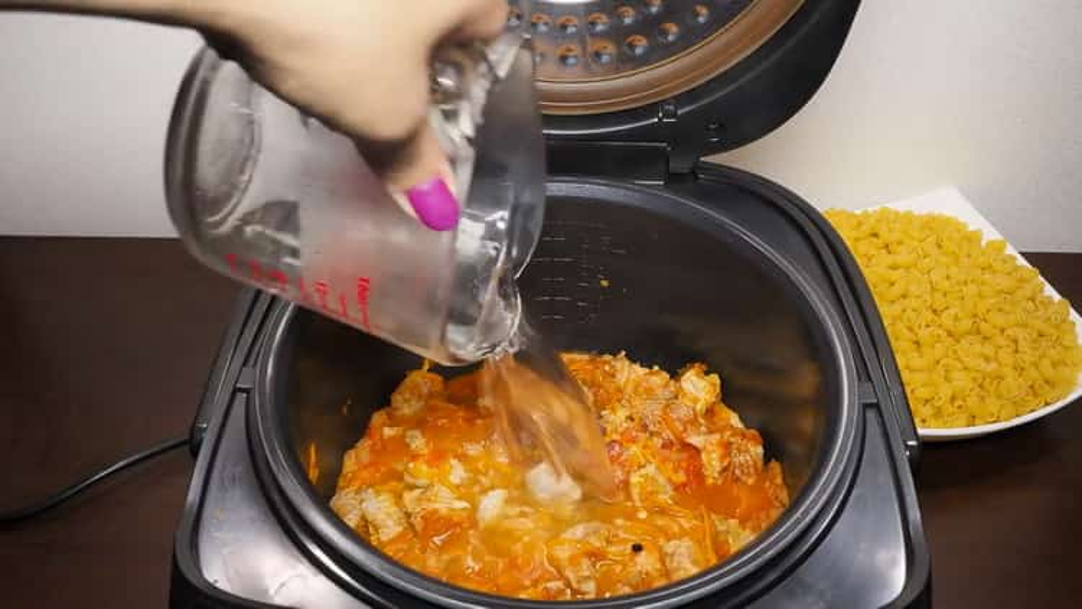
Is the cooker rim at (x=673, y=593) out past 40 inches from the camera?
no
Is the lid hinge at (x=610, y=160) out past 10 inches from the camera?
yes
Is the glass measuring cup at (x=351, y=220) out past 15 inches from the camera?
yes
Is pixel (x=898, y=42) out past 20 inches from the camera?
yes
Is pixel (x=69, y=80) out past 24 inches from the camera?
yes
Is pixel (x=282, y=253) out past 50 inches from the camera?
no
